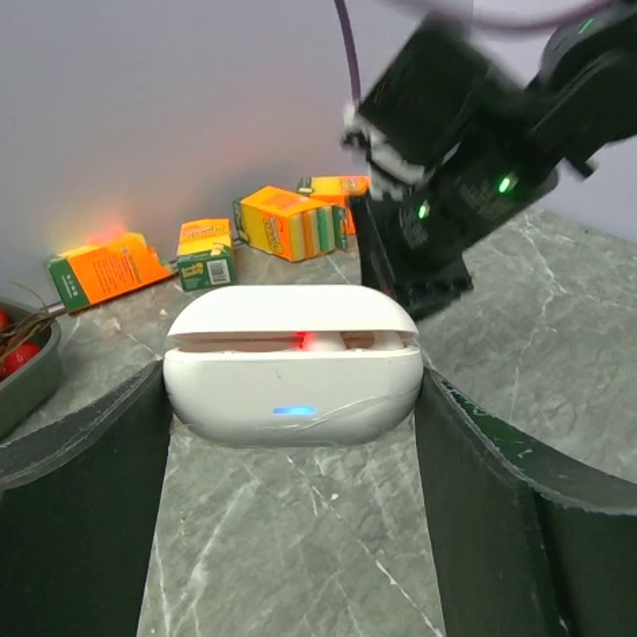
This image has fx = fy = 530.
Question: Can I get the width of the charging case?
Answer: 4.1 centimetres

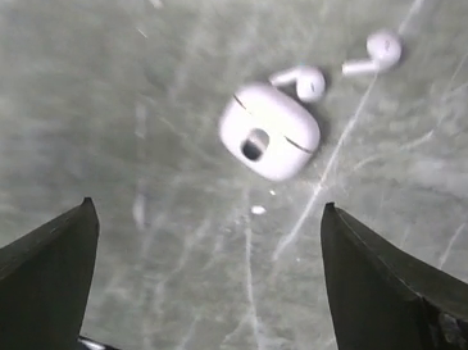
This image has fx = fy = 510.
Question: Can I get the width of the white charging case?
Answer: 5.5 centimetres

